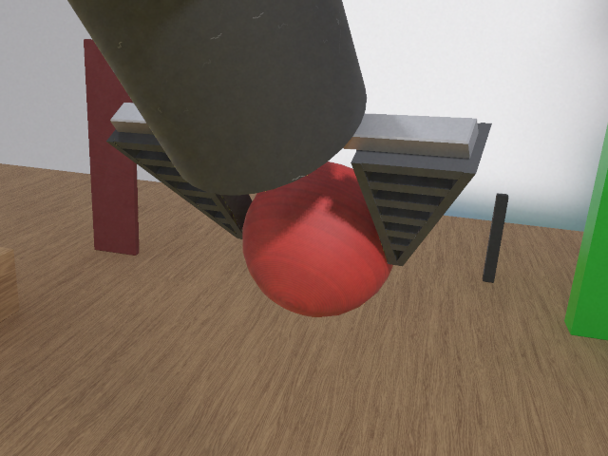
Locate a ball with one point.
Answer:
(314, 244)

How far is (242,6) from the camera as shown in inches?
4.63

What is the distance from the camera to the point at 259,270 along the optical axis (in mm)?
200

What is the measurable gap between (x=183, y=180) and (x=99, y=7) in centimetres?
9.1

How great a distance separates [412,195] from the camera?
167 mm

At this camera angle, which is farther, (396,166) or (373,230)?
(373,230)

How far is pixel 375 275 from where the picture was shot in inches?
7.81

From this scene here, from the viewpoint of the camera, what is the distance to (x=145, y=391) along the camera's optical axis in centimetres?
191.5

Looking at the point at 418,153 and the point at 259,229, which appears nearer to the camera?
the point at 418,153

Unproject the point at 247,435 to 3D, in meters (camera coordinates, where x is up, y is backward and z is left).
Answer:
(-0.613, -1.738, 0.167)

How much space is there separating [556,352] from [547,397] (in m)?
0.36

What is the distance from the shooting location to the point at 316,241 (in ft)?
0.62

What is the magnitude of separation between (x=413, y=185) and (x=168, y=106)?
0.220 ft

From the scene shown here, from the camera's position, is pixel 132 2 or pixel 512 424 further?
pixel 512 424

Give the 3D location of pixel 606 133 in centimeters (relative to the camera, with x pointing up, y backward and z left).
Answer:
(37.4, -233.2, -119.8)

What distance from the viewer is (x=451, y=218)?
4044mm

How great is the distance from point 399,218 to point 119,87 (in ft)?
9.33

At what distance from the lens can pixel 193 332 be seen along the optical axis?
90.78 inches
